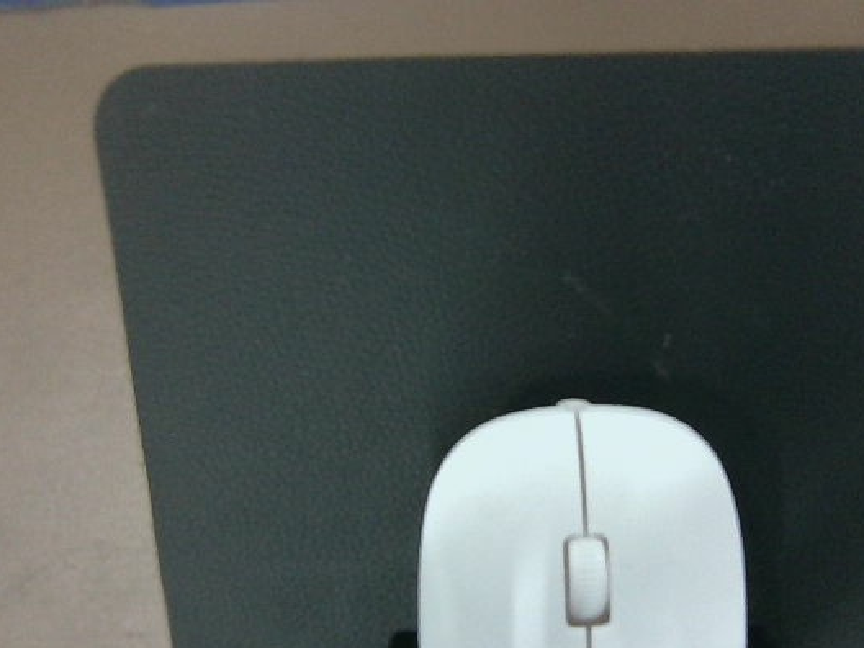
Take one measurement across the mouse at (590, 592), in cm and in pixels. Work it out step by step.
True span: about 5.7 cm
Edge pixels: (419, 592), (743, 592)
Span in pixels = 743 - 419 = 324 px
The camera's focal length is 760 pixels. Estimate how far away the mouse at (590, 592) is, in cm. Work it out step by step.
Distance from the camera = focal length * true span / span in pixels = 760 * 5.7 / 324 = 13.4 cm
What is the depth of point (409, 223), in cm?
13.9
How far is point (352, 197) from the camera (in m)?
0.137
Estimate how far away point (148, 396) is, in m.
0.147
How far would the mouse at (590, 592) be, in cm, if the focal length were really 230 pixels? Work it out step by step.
Distance from the camera = focal length * true span / span in pixels = 230 * 5.7 / 324 = 4.0 cm
